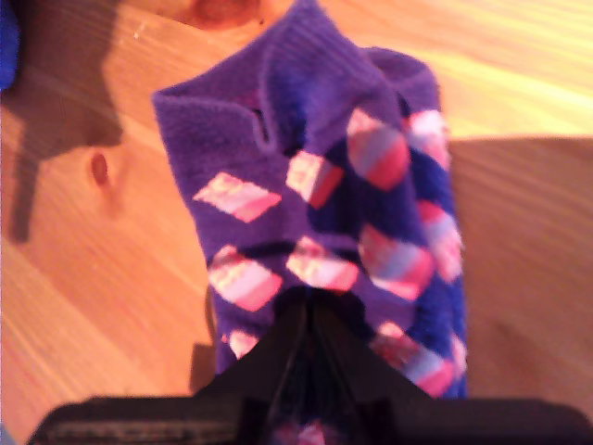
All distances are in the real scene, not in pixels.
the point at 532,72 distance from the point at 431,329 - 76 millimeters
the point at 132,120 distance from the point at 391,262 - 145 millimeters
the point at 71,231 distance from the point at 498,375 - 197 millimeters
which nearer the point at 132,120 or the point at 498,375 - The point at 498,375
